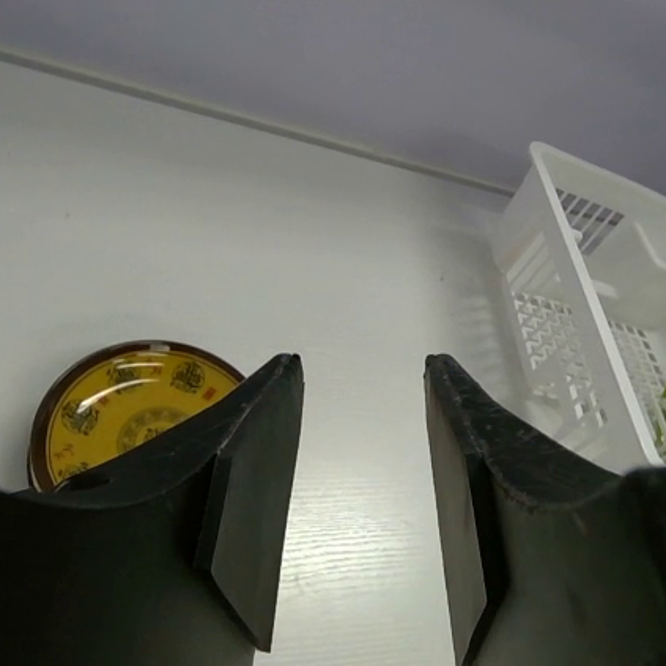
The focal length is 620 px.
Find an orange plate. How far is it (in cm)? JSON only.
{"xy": [131, 391], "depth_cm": 41.2}
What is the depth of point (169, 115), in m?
0.662
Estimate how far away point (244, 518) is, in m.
0.090
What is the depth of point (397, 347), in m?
0.599
